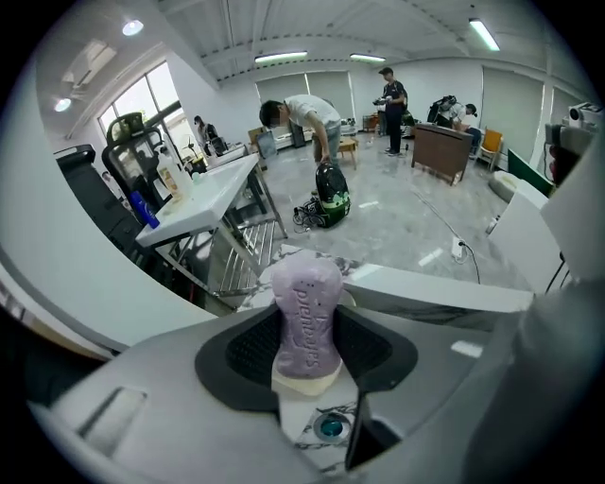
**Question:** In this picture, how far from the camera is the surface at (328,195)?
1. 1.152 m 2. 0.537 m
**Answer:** 1

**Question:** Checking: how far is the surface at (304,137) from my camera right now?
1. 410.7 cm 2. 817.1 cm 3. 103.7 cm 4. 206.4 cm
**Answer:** 1

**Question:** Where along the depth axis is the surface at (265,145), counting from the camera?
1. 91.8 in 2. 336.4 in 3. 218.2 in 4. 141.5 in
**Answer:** 4

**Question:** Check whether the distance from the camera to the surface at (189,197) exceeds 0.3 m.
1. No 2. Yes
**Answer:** 2

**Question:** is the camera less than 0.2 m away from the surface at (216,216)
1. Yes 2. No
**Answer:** 2

